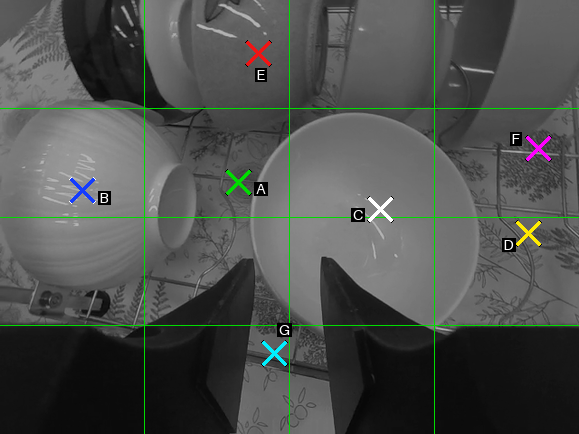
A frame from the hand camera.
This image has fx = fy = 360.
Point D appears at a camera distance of 26 centimeters.
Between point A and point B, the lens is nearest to point B.
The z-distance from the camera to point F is 28 centimeters.
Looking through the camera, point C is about 21 centimeters away.
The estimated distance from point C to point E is 11 centimeters.
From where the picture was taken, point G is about 27 centimeters away.
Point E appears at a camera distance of 20 centimeters.
